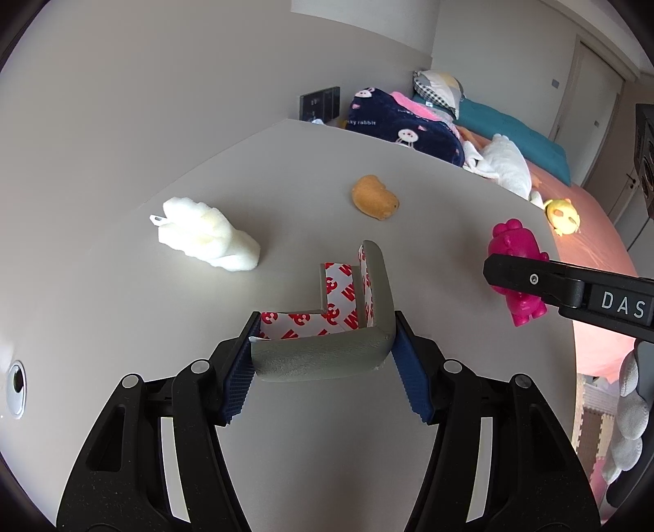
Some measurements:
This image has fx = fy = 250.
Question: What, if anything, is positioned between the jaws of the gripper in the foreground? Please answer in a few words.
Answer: A grey corner-shaped piece

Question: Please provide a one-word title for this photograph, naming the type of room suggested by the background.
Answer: Bedroom

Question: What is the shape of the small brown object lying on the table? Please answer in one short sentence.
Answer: It is an irregular, rounded lump.

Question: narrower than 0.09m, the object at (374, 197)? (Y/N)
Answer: Y

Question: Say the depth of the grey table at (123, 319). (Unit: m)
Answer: Close to 0.141m.

